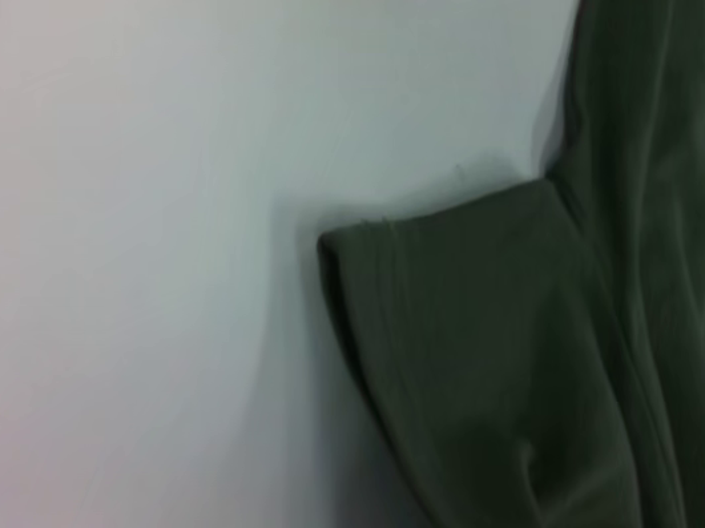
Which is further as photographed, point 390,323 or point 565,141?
point 565,141

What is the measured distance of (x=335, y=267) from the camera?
0.18m

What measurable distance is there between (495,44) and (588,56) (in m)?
0.04

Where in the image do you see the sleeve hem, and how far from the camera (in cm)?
[370,313], 18.8 cm

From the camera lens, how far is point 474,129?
217 mm

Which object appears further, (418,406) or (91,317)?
(418,406)

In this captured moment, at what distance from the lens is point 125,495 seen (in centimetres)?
15.2

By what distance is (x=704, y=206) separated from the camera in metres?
0.28

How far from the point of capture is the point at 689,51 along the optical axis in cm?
28.1

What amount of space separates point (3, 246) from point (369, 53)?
0.316ft

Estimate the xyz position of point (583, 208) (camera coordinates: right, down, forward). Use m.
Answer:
(0.068, -0.017, 0.241)

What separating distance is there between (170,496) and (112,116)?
0.241 feet

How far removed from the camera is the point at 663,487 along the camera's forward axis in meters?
0.25

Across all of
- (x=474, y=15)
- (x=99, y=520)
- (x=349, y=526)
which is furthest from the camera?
(x=474, y=15)

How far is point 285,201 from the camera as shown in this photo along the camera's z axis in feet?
0.58

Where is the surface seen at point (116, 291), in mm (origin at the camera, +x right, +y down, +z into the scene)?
(-44, 5, 152)

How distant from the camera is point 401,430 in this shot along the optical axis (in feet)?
0.63

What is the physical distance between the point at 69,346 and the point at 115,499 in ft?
0.10
